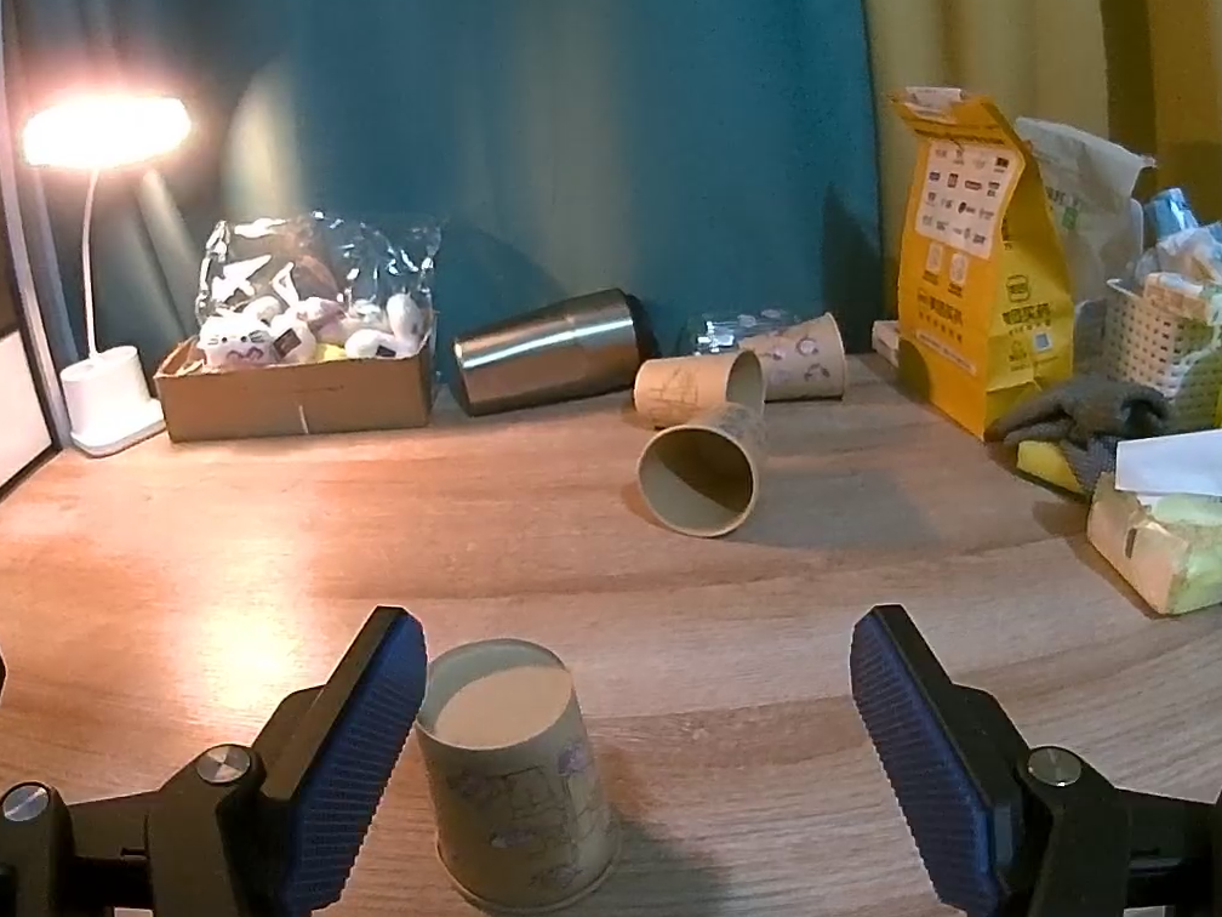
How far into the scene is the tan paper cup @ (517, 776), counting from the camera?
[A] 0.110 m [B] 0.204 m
B
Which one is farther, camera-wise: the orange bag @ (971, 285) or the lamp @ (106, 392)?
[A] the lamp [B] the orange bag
A
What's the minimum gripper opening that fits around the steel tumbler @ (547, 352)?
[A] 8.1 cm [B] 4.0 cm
A
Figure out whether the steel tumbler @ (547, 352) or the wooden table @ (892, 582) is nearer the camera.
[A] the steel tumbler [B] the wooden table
B
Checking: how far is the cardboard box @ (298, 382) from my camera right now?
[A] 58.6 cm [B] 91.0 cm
A
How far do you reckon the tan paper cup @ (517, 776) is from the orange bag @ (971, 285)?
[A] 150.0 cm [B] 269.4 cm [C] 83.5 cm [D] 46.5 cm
D
